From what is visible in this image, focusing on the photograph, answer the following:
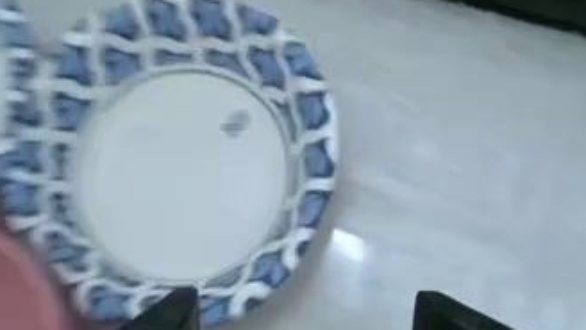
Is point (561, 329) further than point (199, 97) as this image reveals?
No

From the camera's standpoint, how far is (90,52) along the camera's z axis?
361 mm

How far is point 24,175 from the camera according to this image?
0.330 meters

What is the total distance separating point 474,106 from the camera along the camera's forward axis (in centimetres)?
35.4

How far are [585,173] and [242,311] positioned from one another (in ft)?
0.676

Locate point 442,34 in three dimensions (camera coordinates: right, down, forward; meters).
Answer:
(0.091, -0.079, 0.370)

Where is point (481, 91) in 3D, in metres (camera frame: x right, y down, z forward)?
(0.111, -0.043, 0.356)

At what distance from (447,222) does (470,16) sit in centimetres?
13.1

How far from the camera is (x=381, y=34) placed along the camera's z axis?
375 millimetres

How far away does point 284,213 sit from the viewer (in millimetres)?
340

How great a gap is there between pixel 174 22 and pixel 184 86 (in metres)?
0.041

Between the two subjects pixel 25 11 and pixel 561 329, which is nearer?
pixel 561 329

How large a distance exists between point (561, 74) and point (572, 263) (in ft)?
0.368

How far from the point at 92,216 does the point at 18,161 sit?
0.055 metres

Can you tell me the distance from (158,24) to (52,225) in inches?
5.54

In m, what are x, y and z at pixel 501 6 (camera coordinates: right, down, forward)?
(0.126, -0.096, 0.368)

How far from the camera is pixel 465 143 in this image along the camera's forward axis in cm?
34.7

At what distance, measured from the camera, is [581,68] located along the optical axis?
354 millimetres

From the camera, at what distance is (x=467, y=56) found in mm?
364

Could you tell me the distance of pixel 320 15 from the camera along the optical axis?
38.4cm
